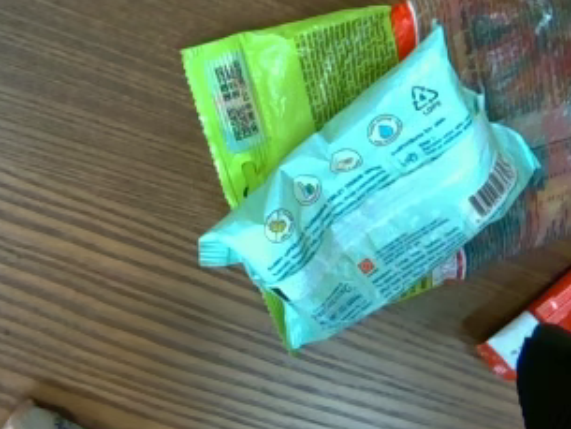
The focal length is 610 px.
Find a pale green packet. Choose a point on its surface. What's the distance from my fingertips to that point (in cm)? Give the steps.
Where the fingertips would meet: at (215, 359), depth: about 9.5 cm
Pale green packet: at (395, 182), depth: about 22.6 cm
Ahead = object depth - fingertip depth = 22.6 - 9.5 = 13.1 cm
Right of the fingertips: about 6.6 cm
Down from the fingertips: about -1.9 cm
Straight-line distance = sqrt(ahead^2 + right^2 + down^2) = sqrt(13.1^2 + 6.6^2 + (-1.9)^2) = 14.8 cm
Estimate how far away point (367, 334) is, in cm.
29.0
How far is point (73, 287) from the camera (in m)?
0.258
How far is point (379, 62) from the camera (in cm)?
23.5
